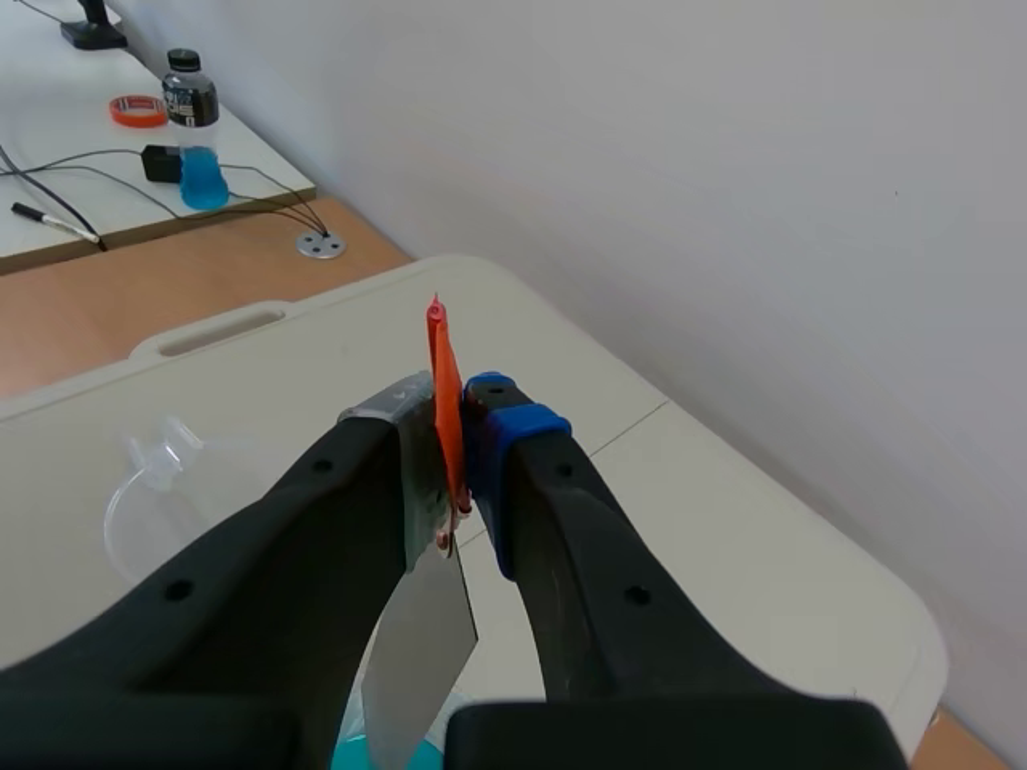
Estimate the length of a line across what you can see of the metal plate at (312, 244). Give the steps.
Real size ≈ 7.5 cm
Edge pixels: (296, 245), (345, 245)
Size in pixels = 345 - 296 = 49 px
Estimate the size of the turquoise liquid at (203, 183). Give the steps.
Real size ≈ 9.0 cm
Edge pixels: (203, 148), (203, 209)
Size in pixels = 209 - 148 = 61 px
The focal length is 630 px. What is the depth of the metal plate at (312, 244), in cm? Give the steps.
Distance = focal length · real size / size in pixels = 630 · 7.5 / 49 = 96.4 cm
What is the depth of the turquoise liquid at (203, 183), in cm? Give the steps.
Distance = focal length · real size / size in pixels = 630 · 9.0 / 61 = 93.0 cm
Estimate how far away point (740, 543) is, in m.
0.464
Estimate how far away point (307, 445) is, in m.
0.447
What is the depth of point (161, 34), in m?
1.300
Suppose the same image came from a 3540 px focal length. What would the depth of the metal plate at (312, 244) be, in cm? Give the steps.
Distance = focal length · real size / size in pixels = 3540 · 7.5 / 49 = 541.8 cm
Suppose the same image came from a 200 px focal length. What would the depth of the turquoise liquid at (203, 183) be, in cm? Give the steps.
Distance = focal length · real size / size in pixels = 200 · 9.0 / 61 = 29.5 cm
